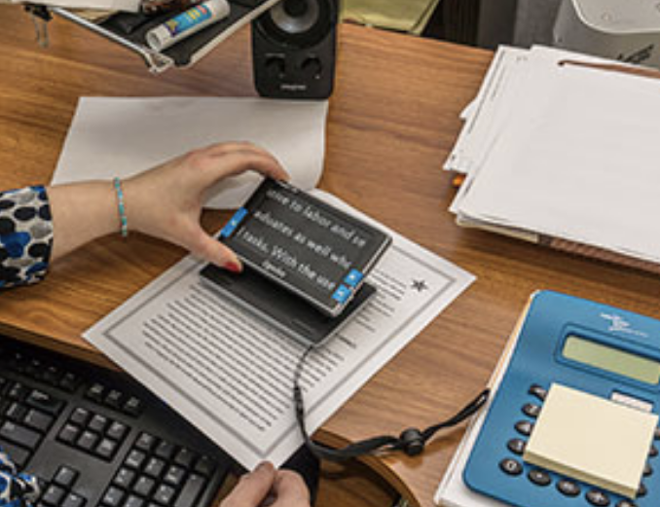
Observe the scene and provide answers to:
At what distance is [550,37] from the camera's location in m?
2.20

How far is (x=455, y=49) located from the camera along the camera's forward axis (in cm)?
123

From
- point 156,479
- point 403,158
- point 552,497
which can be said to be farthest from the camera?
point 403,158

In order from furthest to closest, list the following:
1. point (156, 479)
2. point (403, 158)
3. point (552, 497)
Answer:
point (403, 158)
point (156, 479)
point (552, 497)

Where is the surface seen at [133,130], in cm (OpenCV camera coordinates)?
(-24, -15, 112)

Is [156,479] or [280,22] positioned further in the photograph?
[280,22]

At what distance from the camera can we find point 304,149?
42.4 inches

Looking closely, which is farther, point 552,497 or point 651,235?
point 651,235

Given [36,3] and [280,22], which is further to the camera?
[280,22]

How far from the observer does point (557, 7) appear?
2113mm

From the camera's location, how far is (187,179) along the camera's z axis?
99cm

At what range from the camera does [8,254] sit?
95 cm

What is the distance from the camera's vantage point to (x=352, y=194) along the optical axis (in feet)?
3.38

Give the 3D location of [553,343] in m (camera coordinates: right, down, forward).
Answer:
(0.20, 0.08, 0.83)

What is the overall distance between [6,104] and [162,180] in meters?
0.31

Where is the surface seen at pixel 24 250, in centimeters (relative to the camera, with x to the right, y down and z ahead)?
(-32, 0, 95)

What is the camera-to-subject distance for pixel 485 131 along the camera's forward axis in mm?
1060

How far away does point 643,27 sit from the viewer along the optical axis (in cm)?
144

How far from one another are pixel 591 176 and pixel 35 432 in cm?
64

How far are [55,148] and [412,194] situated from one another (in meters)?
0.43

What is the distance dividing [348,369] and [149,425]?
8.7 inches

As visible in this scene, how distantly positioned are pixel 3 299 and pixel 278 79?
428 mm

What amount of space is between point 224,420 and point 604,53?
941mm
